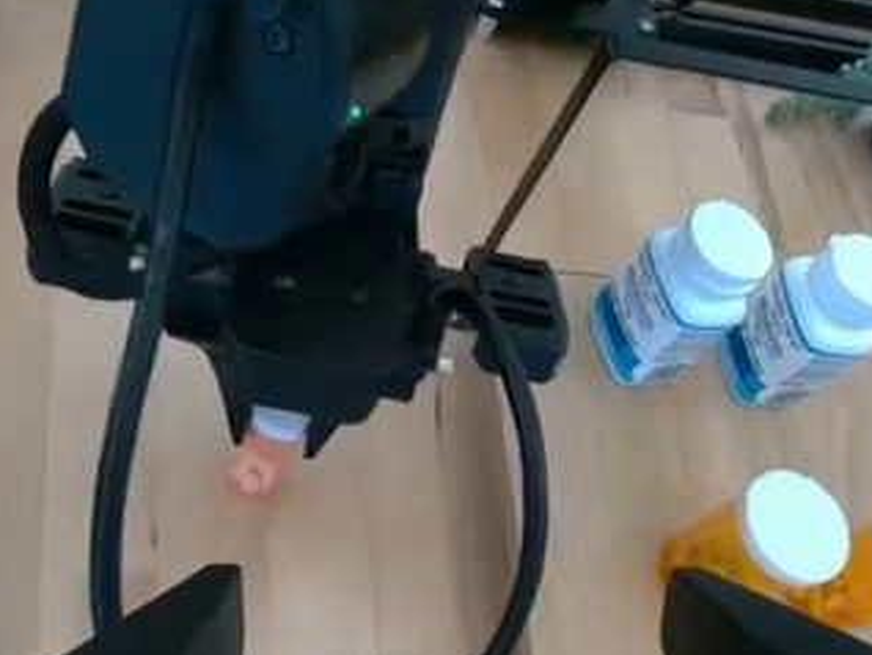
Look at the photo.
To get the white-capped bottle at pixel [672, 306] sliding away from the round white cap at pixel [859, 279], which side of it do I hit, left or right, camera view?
Right.
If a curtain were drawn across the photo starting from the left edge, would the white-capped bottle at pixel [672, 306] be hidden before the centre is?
No.
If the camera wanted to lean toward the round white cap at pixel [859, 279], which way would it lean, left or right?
Right.
